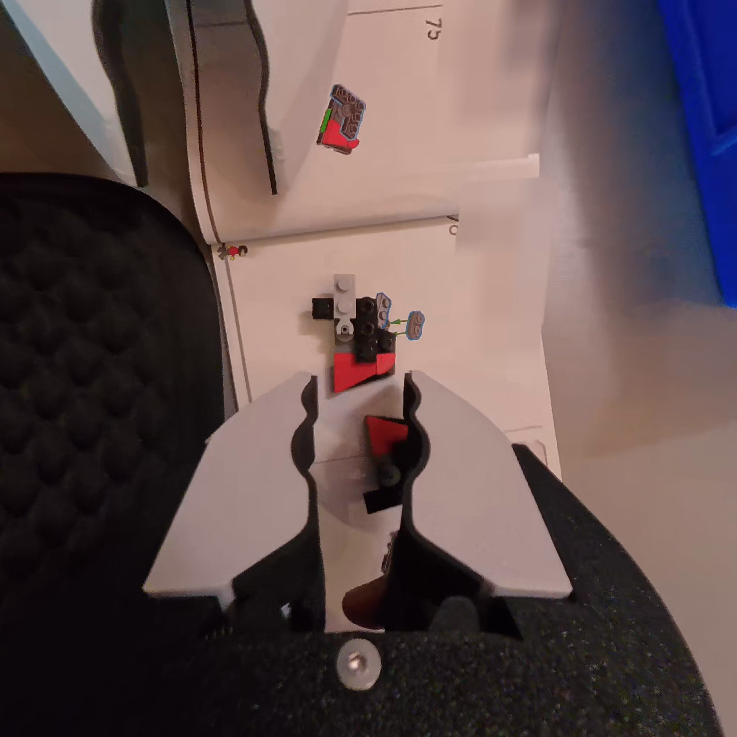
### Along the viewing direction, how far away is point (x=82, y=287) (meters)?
Estimated at 0.133m.

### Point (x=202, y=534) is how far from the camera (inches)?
Maybe 2.7in.

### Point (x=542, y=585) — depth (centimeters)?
Point (x=542, y=585) sits about 6.0cm away.

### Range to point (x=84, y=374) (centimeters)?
The camera is 13.0cm from point (x=84, y=374).

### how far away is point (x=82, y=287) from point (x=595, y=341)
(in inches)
About 7.7in apart.

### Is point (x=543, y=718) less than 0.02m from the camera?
Nope

